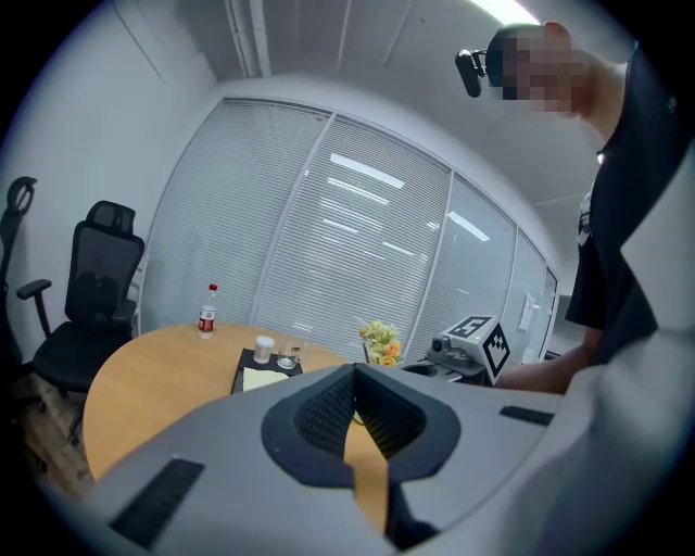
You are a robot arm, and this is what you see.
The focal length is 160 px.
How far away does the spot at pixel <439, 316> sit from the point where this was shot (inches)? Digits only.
46.2
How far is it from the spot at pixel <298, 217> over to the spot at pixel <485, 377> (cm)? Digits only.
109.2
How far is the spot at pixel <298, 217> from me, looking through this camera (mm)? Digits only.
980
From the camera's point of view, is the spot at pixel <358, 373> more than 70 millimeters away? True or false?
True.
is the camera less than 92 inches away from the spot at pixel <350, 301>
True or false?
True.
